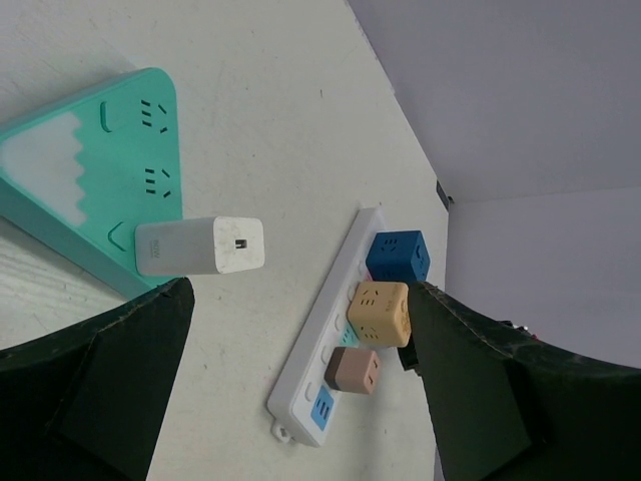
- Suppose the image were accidentally flipped horizontally. Would the tan cube seen at (377,313) then show up to the right or left of the white charger plug seen at (218,245)?
= left
- Which of the tan cube seen at (377,313) or the white charger plug seen at (218,245) does not have the other one to its left, from the camera's view?
= the white charger plug
- If an editor dragged the two together until they overlapped, respecting occlusion by depth, which of the white power strip seen at (301,403) or the white charger plug seen at (218,245) would stay fully visible?
= the white charger plug
- A helper must lay a rope straight from the camera to one object. Which requires the shortest rope, the white charger plug seen at (218,245) or the white power strip seen at (301,403)?
= the white charger plug
